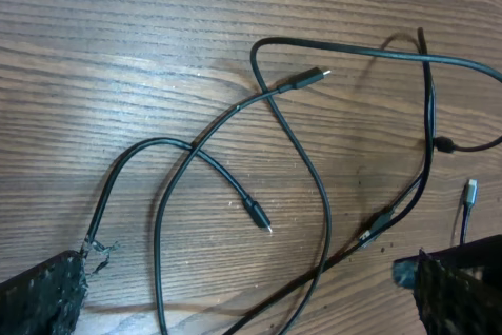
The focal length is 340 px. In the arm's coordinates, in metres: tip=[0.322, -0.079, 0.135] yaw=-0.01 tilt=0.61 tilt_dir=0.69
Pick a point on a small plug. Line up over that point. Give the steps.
Small plug: at (255, 211)
Spot straight below the gripper: (148, 185)
Error right in the picture ~ 0.076 m
Error up in the picture ~ -0.025 m
Picture right, in the arm's axes = (cos(yaw), sin(yaw)) = (cos(-0.01), sin(-0.01)) = (1.000, -0.010)
Picture up, in the arm's axes = (-sin(yaw), cos(yaw)) = (0.010, 1.000)
Move = error right * picture right + error up * picture up = 0.076 * (1.000, -0.010) + (-0.025) * (0.010, 1.000) = (0.076, -0.026) m
Target = tip + move = (0.322, -0.079) + (0.076, -0.026) = (0.398, -0.105) m
Length of the move = sqrt(0.076**2 + (-0.026)**2) = 0.080 m
Already lined up (within 0.02 m)? 0.080 >= 0.02, so no
